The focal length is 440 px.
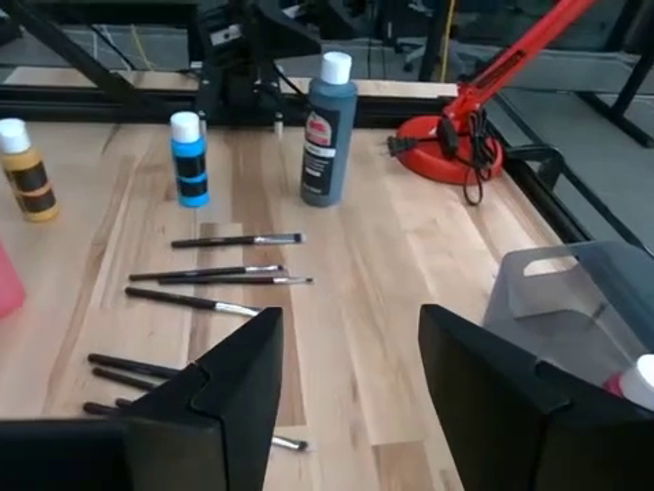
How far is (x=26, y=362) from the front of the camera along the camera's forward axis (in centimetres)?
33.0

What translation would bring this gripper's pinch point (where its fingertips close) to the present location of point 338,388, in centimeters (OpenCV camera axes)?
(0.1, 9.2, 23.5)

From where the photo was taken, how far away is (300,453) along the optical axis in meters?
0.304

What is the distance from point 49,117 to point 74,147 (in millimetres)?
88

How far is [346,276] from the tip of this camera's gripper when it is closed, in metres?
0.326

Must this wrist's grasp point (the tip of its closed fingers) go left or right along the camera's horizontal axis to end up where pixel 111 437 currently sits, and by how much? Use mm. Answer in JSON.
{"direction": "left", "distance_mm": 25}

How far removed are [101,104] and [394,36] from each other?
3.297 metres

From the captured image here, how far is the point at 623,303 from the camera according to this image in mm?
402

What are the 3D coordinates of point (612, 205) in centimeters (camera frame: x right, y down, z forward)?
(136.7, -19.3, 213.2)

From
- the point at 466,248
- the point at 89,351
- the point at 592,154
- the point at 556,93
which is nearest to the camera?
the point at 89,351

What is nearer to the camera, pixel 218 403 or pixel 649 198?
pixel 218 403

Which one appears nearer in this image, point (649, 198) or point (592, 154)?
point (649, 198)

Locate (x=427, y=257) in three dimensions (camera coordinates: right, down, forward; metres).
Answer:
(0.105, 0.012, 0.468)

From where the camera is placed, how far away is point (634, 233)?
196.9 cm

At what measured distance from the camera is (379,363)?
0.365 metres

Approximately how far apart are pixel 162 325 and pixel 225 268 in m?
0.080

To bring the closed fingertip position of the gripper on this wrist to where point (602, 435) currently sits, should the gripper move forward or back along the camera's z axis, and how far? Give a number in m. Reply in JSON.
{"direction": "back", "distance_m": 0.061}

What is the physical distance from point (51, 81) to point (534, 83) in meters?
3.313

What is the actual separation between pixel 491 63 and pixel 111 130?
51.0 centimetres

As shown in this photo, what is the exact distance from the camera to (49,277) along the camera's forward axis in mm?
392

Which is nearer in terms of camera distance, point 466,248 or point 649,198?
point 466,248

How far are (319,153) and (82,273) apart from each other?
259 mm

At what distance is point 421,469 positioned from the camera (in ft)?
1.000

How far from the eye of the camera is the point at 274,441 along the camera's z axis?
0.305 m

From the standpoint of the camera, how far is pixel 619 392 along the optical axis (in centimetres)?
27.1

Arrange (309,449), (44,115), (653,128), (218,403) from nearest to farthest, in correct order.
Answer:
1. (218,403)
2. (309,449)
3. (44,115)
4. (653,128)

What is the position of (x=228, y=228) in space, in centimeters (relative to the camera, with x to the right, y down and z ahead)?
(-10.6, -1.8, 46.9)
